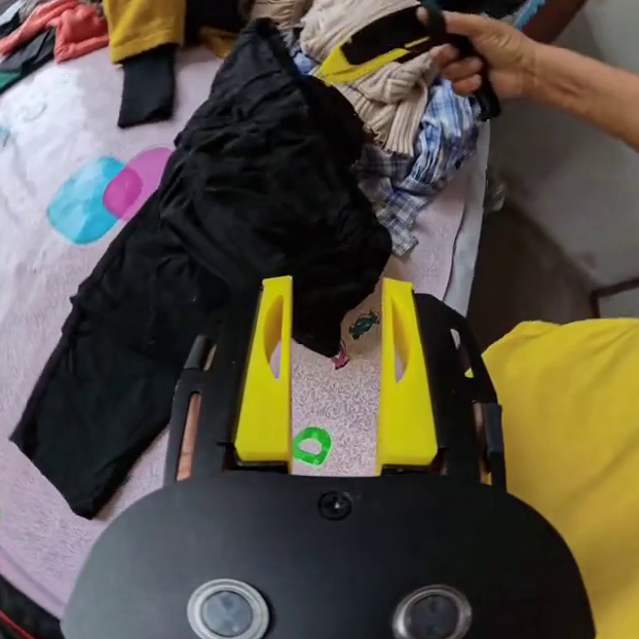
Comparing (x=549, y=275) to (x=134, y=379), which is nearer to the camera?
(x=134, y=379)

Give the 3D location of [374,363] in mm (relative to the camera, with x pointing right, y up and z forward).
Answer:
(59, -47, 306)

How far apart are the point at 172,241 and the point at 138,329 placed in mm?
98

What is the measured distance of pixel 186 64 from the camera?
1.129 feet

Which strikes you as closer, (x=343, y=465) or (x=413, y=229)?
(x=343, y=465)

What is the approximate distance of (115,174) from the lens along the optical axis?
27.9cm

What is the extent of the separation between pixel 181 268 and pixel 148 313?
0.189ft

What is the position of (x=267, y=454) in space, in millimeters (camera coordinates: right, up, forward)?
(-13, -33, 66)

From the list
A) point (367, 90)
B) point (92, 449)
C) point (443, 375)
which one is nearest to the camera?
point (443, 375)

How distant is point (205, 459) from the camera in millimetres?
64

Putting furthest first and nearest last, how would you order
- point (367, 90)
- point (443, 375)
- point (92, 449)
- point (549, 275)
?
point (549, 275), point (367, 90), point (92, 449), point (443, 375)

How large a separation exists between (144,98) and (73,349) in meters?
0.364

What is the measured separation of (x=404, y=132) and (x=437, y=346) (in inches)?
14.52

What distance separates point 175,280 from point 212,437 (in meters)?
0.249

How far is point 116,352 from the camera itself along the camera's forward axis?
0.805 ft

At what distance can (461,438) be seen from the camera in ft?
0.220

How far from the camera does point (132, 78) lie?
304mm

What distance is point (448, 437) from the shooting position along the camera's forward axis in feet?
0.222

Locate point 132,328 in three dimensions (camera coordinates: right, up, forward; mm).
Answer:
(-186, -13, 254)

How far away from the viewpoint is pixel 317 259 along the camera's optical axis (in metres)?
0.243

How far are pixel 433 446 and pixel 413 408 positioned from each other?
0.012m

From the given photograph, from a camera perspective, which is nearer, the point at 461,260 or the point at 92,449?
the point at 92,449

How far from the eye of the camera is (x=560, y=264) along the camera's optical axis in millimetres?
1439
